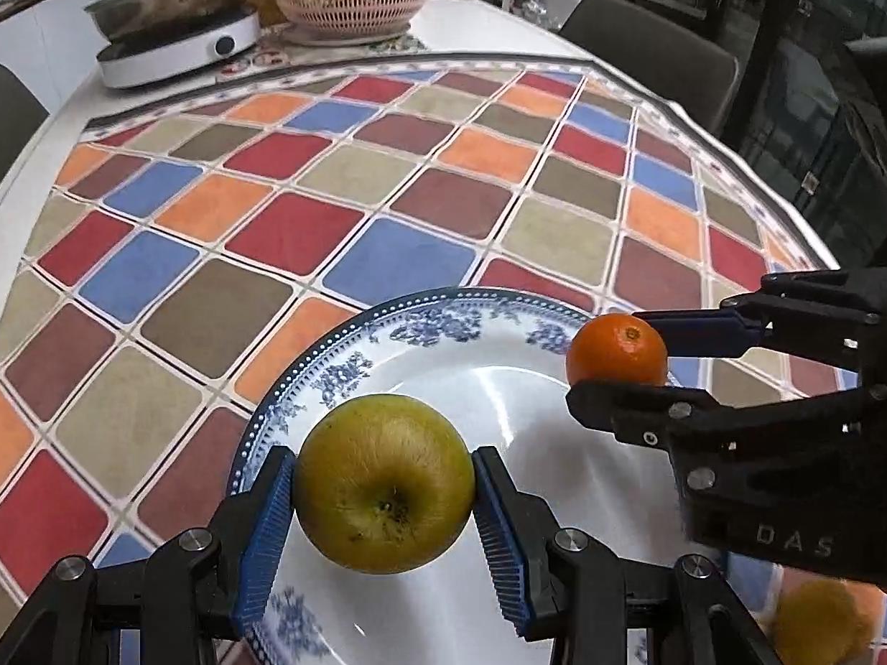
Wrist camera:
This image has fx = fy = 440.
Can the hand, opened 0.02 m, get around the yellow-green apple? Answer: No
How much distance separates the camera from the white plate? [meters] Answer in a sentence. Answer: The distance between the lens and the white plate is 0.191 m.
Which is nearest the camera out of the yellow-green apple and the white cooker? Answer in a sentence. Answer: Checking the yellow-green apple against the white cooker, the one with less depth is the yellow-green apple.
